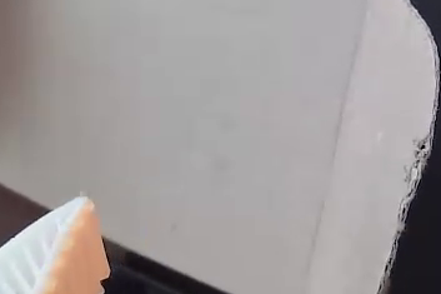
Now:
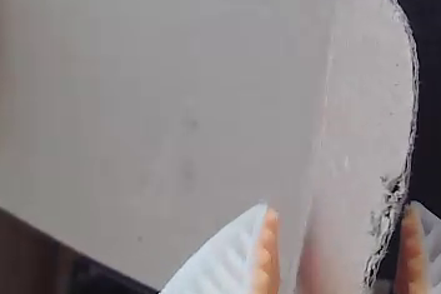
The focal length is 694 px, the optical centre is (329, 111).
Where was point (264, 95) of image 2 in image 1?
[290, 103]
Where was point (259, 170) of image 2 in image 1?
[283, 168]
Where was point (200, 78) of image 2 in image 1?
[234, 87]
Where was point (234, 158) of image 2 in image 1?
[261, 157]
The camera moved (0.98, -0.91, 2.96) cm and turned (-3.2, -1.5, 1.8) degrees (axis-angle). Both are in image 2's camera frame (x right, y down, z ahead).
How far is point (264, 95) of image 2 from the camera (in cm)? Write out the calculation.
In image 1: (290, 103)
Lens distortion: small
Corrected for the turn = (290, 103) rotated by (3.2, 1.5, -1.8) degrees = (307, 65)
Disparity in x = 307 - 264 = 43 px
Pixels from centre = 307 - 329 = -22 px
Depth = (focal length * move right - pixels from centre * move ahead) / disparity = (694 * 0.98 - (-22) * 2.96) / 43 = (680.12 - (-65.12)) / 43 = 745.24 / 43 = 17.3 cm
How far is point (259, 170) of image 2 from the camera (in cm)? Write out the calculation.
In image 1: (283, 168)
Lens distortion: small
Corrected for the turn = (283, 168) rotated by (3.2, 1.5, -1.8) degrees = (303, 130)
Disparity in x = 303 - 259 = 44 px
Pixels from centre = 303 - 329 = -26 px
Depth = (focal length * move right - pixels from centre * move ahead) / disparity = (694 * 0.98 - (-26) * 2.96) / 44 = (680.12 - (-76.96)) / 44 = 757.08 / 44 = 17.2 cm
